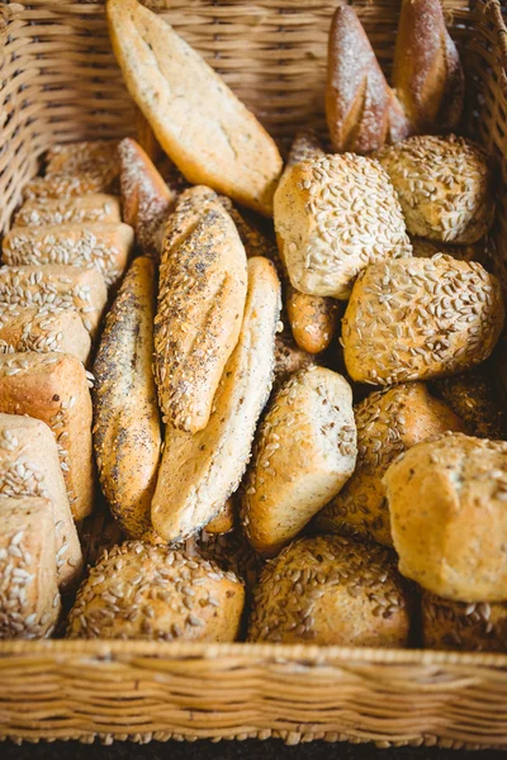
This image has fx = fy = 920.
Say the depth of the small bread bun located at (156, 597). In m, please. ~0.484 m.
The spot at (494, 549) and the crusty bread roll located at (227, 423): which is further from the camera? The crusty bread roll located at (227, 423).
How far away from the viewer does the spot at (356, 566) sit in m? ~0.502 m.
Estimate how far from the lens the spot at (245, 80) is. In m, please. ~0.684 m.
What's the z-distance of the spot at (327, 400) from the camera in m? ~0.541 m.
